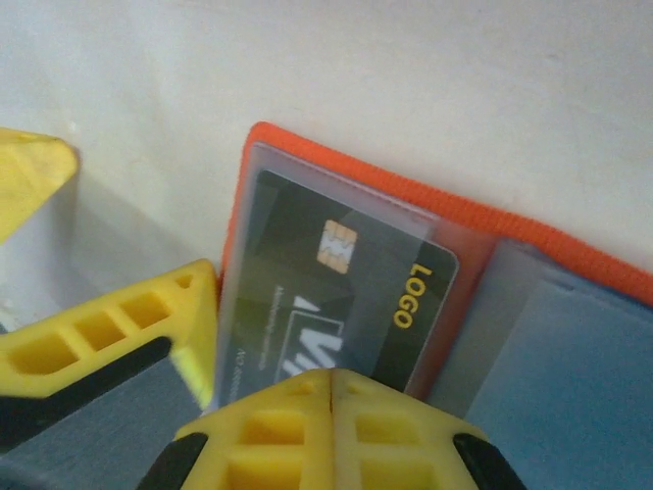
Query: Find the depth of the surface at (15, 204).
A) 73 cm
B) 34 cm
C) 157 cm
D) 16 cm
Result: D
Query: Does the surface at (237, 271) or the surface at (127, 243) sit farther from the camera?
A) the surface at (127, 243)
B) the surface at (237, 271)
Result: A
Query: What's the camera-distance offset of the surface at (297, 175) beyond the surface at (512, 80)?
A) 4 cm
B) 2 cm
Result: B
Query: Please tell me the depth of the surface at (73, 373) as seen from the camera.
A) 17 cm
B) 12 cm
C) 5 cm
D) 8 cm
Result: D
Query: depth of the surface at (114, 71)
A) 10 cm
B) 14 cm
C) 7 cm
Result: B
